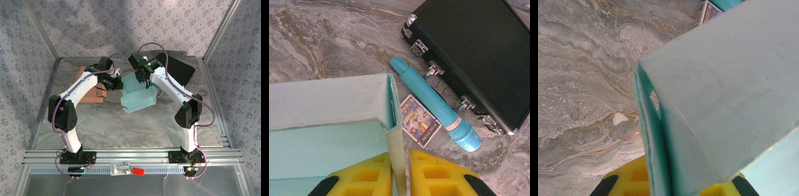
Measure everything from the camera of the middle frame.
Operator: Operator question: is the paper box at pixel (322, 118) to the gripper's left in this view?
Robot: yes
